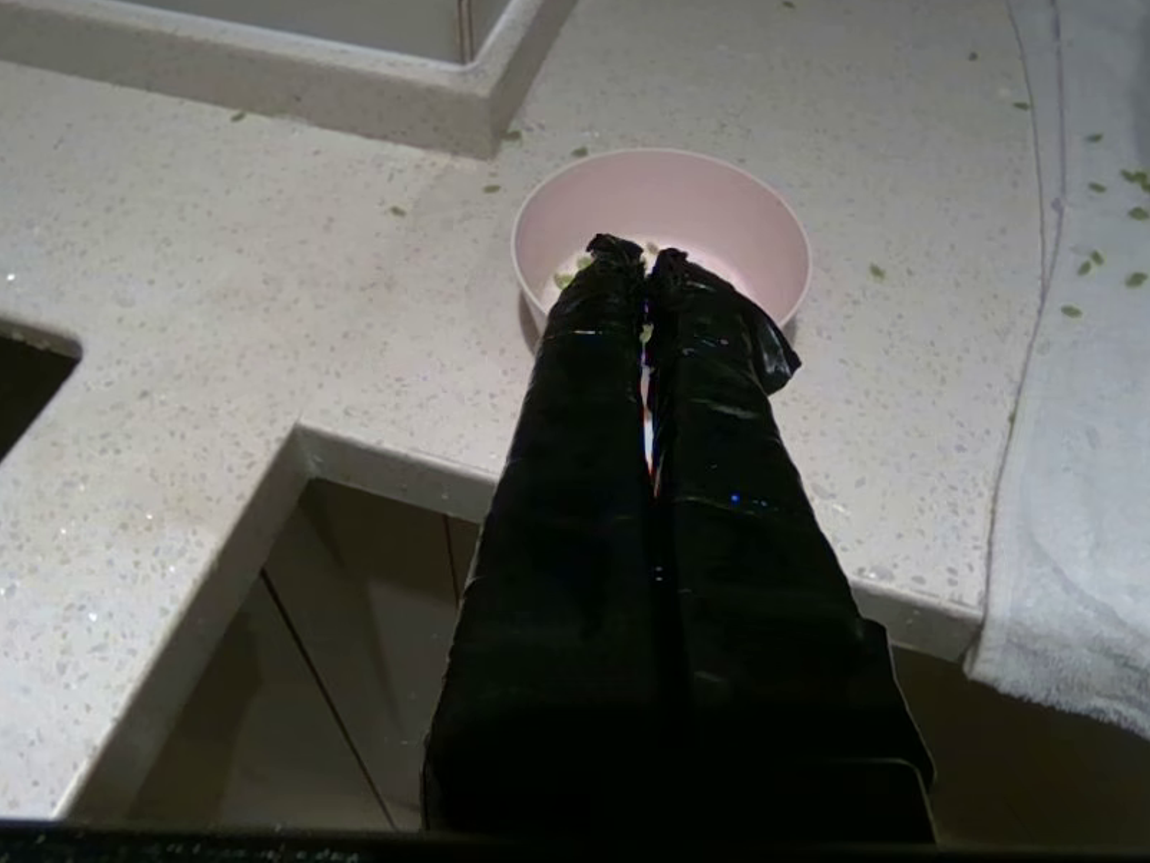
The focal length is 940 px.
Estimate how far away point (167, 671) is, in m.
0.32
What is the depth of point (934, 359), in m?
0.40
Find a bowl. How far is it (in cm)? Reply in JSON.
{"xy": [664, 218], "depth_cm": 42.5}
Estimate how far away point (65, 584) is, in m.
0.32
